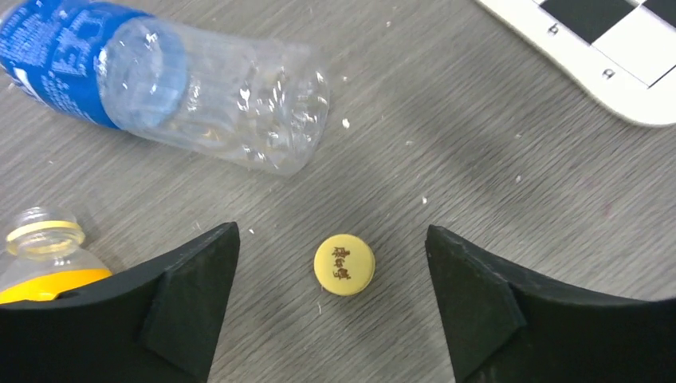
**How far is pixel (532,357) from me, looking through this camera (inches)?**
2.8 inches

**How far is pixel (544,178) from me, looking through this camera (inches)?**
6.9 inches

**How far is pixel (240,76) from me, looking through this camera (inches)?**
5.7 inches

